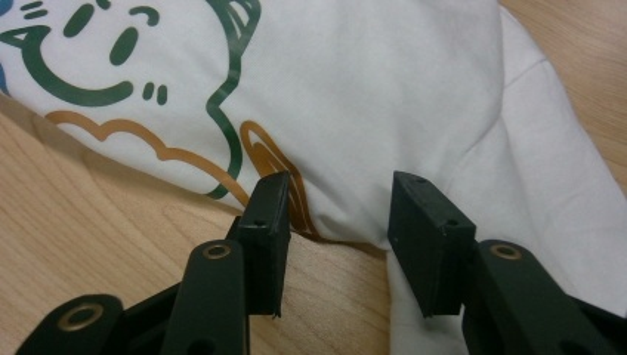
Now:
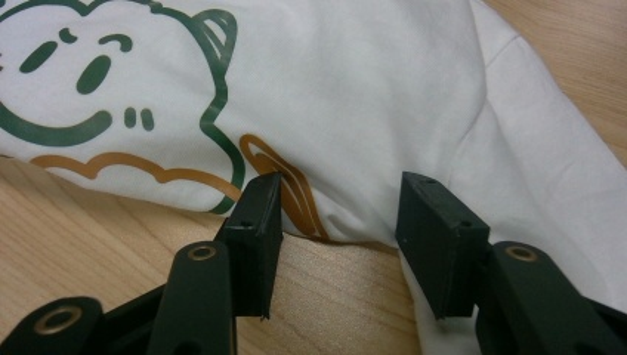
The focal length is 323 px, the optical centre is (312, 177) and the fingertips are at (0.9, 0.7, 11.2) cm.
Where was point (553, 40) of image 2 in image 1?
[583, 68]
